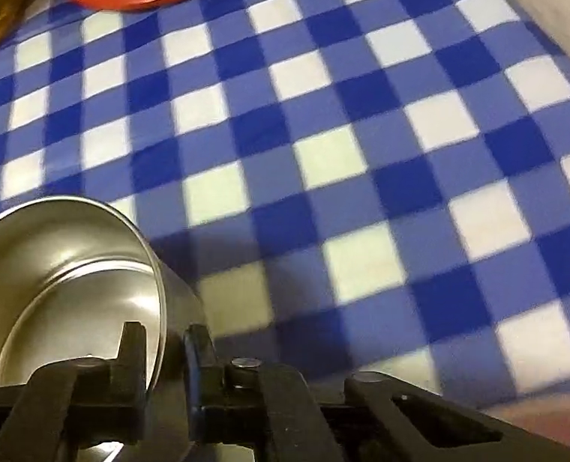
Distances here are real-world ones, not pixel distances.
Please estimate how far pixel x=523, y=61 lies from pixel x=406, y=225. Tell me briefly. Just about 4.2 in.
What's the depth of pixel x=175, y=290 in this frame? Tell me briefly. Roughly 5.9 in.
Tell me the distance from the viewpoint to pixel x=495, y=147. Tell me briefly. Maybe 9.2 in.
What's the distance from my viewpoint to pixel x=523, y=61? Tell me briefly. 9.8 in.
